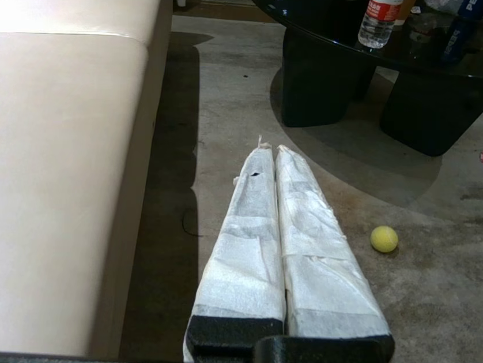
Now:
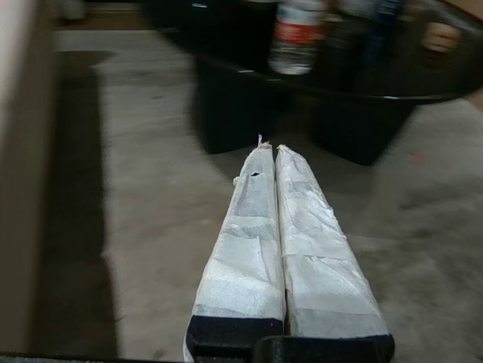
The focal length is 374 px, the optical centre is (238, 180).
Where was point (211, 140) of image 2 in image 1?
[288, 115]
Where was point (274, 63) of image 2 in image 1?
[358, 37]
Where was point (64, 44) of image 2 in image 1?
[172, 25]
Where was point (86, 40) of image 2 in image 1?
[189, 24]
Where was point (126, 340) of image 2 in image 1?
[203, 252]
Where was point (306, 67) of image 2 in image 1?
[388, 42]
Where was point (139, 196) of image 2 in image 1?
[223, 150]
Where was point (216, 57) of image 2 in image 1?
[309, 29]
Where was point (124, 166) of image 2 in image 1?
[213, 126]
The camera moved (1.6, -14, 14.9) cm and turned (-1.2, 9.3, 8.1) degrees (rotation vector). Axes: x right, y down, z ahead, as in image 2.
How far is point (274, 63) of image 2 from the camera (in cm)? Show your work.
In image 1: (358, 37)
Lens distortion: small
With the camera's turn undone = (358, 37) rotated by (1.2, -9.3, -8.1) degrees = (274, 22)
Disparity in y = 22 - 63 = -41 px
Pixels from centre = 22 - 180 = -158 px
Depth = (focal length * move down - pixels from centre * move ahead) / disparity = (374 * (-14) - (-158) * 14.9) / (-41) = (-5236 - (-2354.2)) / (-41) = -2881.8 / (-41) = 70.3 cm
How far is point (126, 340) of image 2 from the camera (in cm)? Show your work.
In image 1: (203, 252)
Lens distortion: small
With the camera's turn undone = (203, 252) rotated by (1.2, -9.3, -8.1) degrees = (151, 254)
Disparity in y = 254 - 340 = -86 px
Pixels from centre = 254 - 180 = 74 px
Depth = (focal length * move down - pixels from centre * move ahead) / disparity = (374 * (-14) - 74 * 14.9) / (-86) = (-5236 - 1102.6) / (-86) = -6338.6 / (-86) = 73.7 cm
